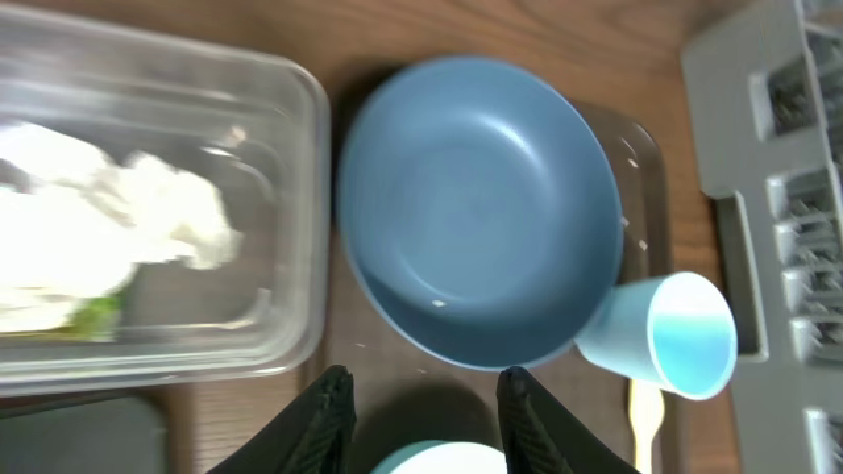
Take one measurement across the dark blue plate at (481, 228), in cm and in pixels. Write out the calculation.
Physical span ≈ 20.1 cm
Edges: (480, 58), (480, 368)
Span in pixels = 368 - 58 = 310 px
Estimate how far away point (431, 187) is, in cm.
30.8
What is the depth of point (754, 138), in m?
0.372
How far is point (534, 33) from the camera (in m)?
0.372
